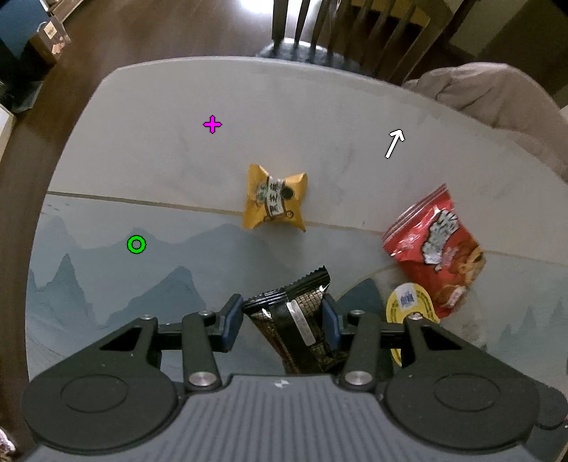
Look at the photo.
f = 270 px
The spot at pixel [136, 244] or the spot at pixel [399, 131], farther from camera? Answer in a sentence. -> The spot at pixel [399, 131] is the more distant one.
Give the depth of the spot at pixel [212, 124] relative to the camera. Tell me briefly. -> Maybe 24.1 cm.
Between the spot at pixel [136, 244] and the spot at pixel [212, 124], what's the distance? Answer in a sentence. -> It comes to 13.7 cm.
